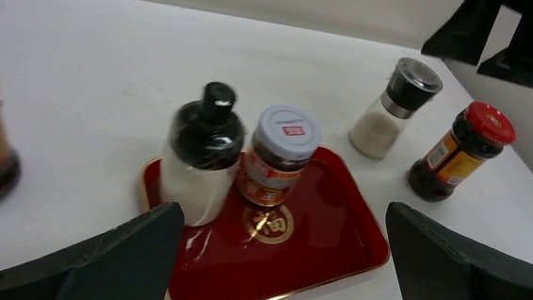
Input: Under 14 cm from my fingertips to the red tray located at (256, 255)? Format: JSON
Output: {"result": false}
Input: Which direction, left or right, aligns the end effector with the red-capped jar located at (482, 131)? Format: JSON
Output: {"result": "right"}
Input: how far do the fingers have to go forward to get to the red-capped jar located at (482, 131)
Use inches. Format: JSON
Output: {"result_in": 8.4}
